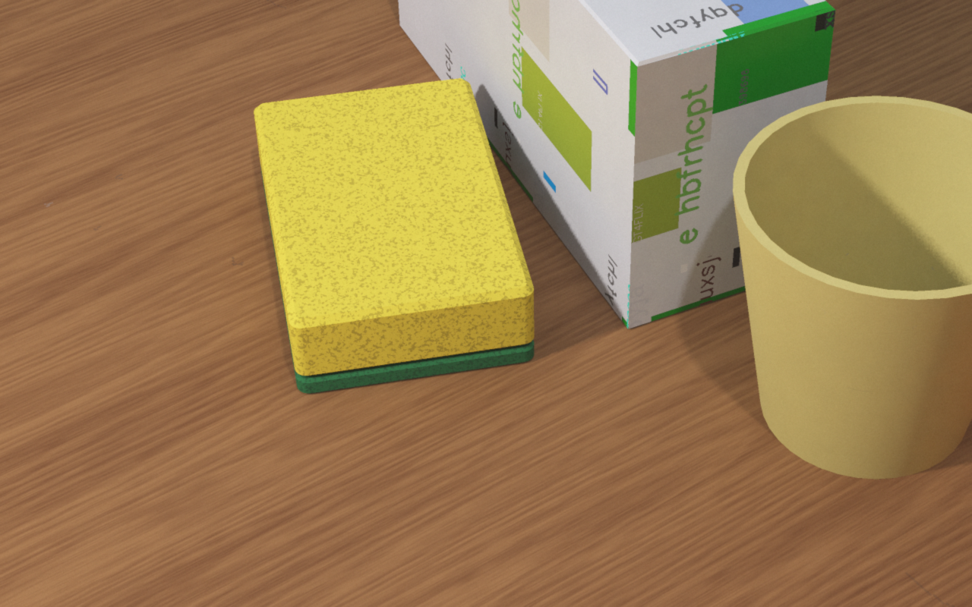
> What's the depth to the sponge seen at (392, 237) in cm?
Approximately 57 cm
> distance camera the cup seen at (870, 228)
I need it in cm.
Approximately 55 cm
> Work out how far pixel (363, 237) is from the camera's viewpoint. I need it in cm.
Approximately 57 cm
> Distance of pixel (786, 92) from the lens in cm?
Approximately 54 cm
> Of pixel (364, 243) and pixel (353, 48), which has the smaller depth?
Pixel (364, 243)
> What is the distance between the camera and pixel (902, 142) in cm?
Approximately 53 cm
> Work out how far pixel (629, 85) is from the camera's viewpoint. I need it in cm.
Approximately 52 cm
